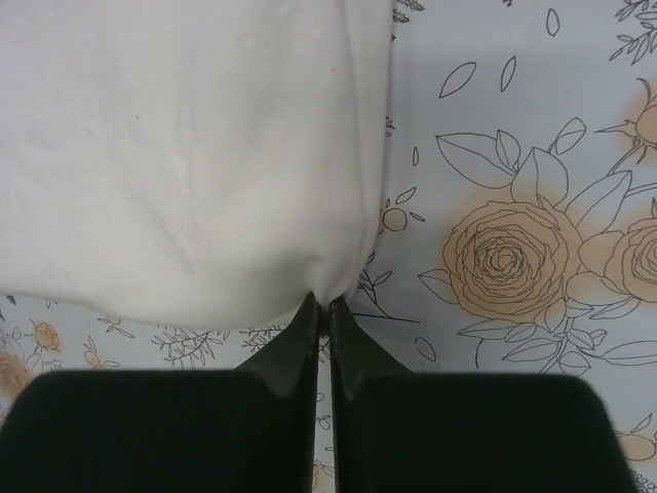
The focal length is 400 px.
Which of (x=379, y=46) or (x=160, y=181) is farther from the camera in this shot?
(x=160, y=181)

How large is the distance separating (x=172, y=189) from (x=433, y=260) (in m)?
0.097

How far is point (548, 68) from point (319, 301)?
0.100 m

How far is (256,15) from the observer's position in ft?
0.397

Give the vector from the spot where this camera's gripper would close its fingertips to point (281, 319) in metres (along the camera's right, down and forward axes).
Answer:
(-0.017, 0.008, 0.012)

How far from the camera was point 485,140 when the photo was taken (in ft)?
0.387

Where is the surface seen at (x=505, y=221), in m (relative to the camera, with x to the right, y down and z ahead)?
(0.054, -0.009, 0.123)

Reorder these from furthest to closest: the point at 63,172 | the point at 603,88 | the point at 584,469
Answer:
1. the point at 63,172
2. the point at 603,88
3. the point at 584,469

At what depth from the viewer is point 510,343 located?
13.5cm

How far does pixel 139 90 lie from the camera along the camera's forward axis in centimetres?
14.1

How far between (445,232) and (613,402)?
78 mm

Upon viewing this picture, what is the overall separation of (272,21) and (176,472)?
0.409ft

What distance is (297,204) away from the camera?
13.6cm

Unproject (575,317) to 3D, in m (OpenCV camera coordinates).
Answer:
(0.078, 0.021, 0.126)

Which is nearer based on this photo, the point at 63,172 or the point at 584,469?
the point at 584,469

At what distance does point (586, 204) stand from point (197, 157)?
0.125m

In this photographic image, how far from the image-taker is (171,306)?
0.517 ft

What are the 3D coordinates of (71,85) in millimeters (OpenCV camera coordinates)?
(-96, -61, 148)

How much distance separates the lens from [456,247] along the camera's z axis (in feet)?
0.429

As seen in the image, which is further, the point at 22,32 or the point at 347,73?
the point at 22,32

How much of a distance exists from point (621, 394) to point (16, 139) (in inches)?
9.44

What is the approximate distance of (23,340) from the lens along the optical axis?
23.0cm

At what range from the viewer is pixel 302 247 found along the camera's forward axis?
14.0 centimetres

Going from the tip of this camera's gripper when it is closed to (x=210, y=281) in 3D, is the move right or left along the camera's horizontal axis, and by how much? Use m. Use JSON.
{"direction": "left", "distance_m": 0.043}

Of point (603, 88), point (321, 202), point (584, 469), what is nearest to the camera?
point (584, 469)

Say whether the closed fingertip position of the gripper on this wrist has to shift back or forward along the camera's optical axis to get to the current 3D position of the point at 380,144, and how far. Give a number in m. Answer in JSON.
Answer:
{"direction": "back", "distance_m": 0.023}

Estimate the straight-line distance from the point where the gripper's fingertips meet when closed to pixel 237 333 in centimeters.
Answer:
4.8
